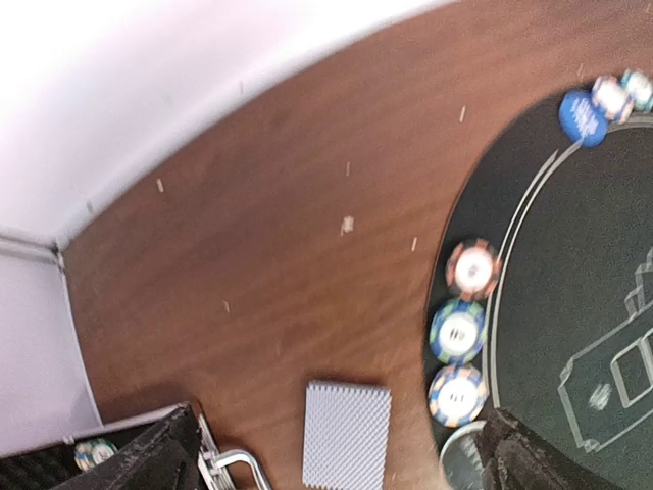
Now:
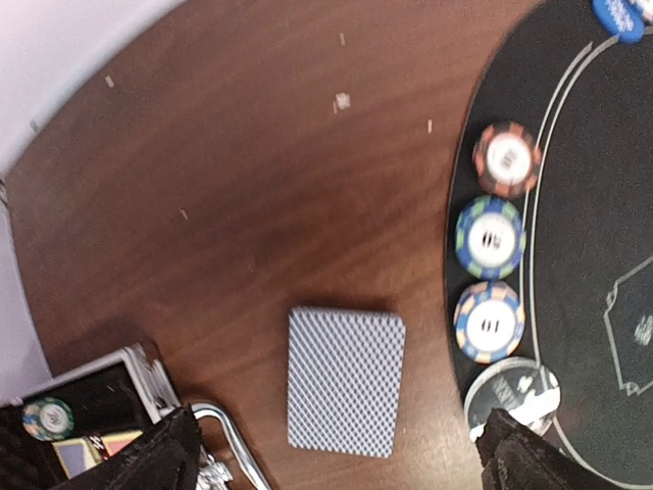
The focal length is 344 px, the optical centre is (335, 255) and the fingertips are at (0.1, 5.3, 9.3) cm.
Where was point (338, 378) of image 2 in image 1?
[341, 434]
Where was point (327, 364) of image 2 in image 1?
[333, 424]
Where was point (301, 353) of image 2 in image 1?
[314, 415]
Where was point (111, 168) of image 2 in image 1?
[163, 263]
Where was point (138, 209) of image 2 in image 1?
[187, 298]
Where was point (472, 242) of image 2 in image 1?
[442, 336]
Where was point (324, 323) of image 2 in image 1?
[332, 393]
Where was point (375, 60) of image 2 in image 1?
[374, 188]
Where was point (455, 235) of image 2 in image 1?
[430, 331]
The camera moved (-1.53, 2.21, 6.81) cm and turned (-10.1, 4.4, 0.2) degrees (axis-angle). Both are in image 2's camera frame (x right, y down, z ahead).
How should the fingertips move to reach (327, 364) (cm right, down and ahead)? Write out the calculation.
Match in image 1: (333, 424)
Lens distortion: noticeable, but triangulation still works here
Without the rotation = (333, 424) rotated by (10.1, -4.4, -0.2) degrees = (308, 354)
Shift in x = 308 − 327 = -19 px
Pixels from centre = 308 − 335 = -27 px
Depth = (focal length × move right − pixels from centre × move ahead) / shift = (344 × (-1.53) − (-27) × 6.81) / (-19) = (-526.32 − (-183.87)) / (-19) = -342.45 / (-19) = 18.0 cm
Right of the camera ≈ -0.5 cm
Down from the camera ≈ 6.0 cm
Offset = (right, down, depth) − fingertips = (-0.5, 6.0, 18.0) − (0.1, 5.3, 9.3) = (-0.6, 0.7, 8.7) cm
Would the fingertips close on that exact spot? no
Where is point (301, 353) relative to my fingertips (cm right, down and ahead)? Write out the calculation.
Match in image 1: (314, 415)
Lens distortion: too large to triangulate
Depth by eye ≈ 18.4 cm
Right of the camera ≈ -1.9 cm
Down from the camera ≈ 5.4 cm
Offset = (right, down, depth) − fingertips = (-1.9, 5.4, 18.4) − (0.1, 5.3, 9.3) = (-2.0, 0.1, 9.1) cm
Would the fingertips close on that exact spot? no
